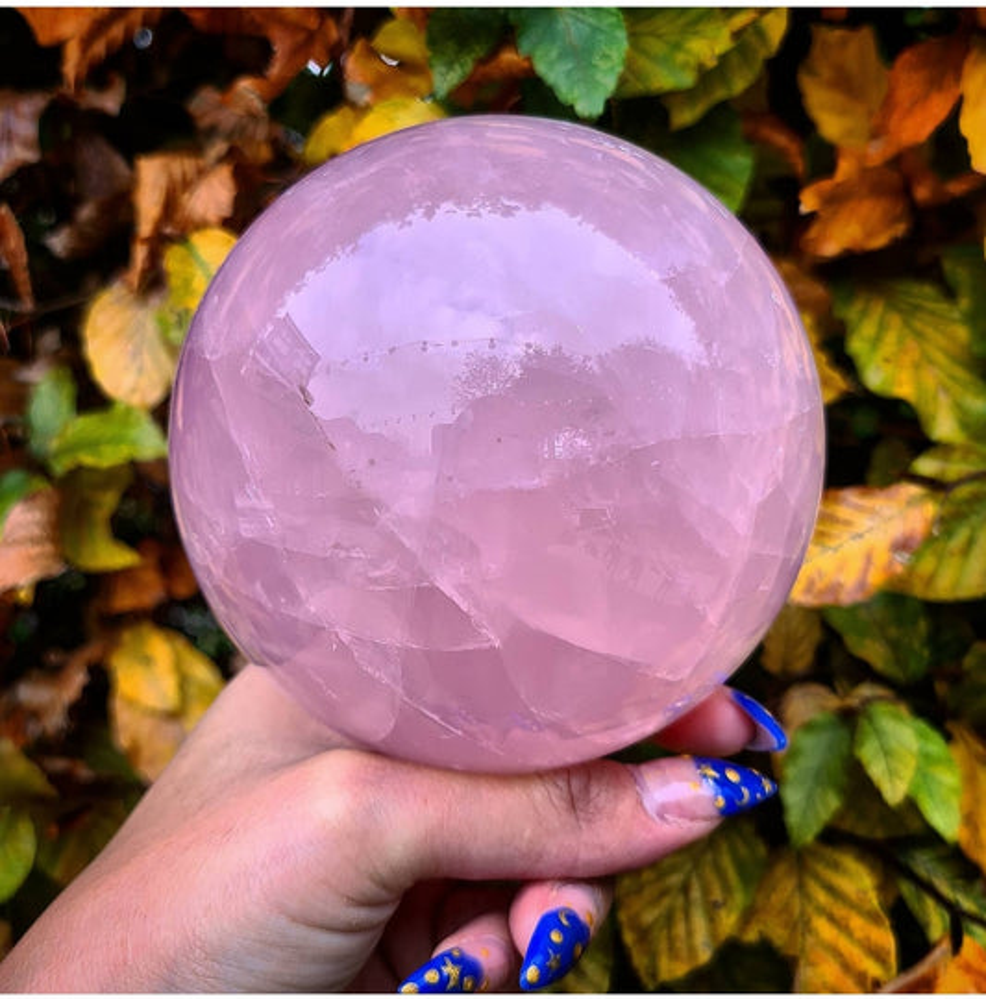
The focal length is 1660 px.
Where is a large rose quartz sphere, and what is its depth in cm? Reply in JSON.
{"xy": [498, 444], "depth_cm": 29.5}
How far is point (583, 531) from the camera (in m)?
0.298
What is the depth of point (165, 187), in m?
0.434
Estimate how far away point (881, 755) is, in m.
0.404
